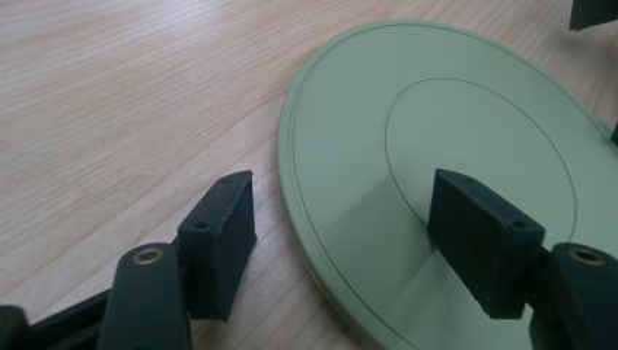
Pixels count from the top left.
Depth of pixel (x=239, y=288) from the viewer? (in metres) Answer in JSON.
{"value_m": 0.099}
Has pixel (x=241, y=78) got more than 0.08 m of space between it and the camera? Answer in JSON.
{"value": true}
How far are pixel (x=475, y=124) and pixel (x=57, y=69) from each other? (in metres) Answer in JSON.
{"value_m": 0.166}
